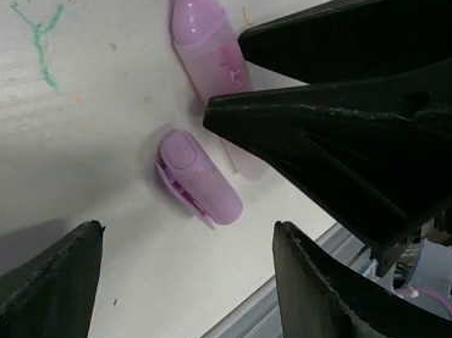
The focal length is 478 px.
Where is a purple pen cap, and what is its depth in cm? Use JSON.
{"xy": [198, 177], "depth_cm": 16.9}
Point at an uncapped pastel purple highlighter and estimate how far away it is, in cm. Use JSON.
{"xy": [208, 40], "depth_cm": 16.9}
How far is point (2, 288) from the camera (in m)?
0.093
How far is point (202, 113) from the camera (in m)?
0.194
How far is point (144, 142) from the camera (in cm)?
17.3
